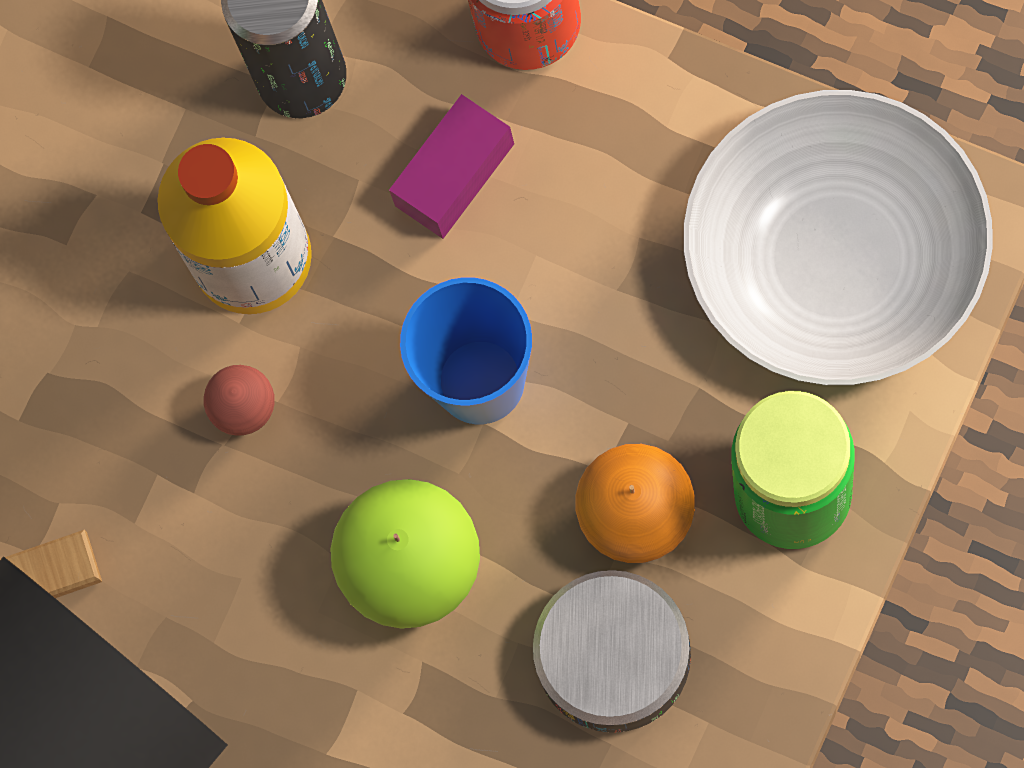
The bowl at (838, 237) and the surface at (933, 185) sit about 0.2 feet from each other.
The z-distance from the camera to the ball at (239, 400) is 6.4 feet.
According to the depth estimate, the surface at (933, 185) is 6.4 feet from the camera.
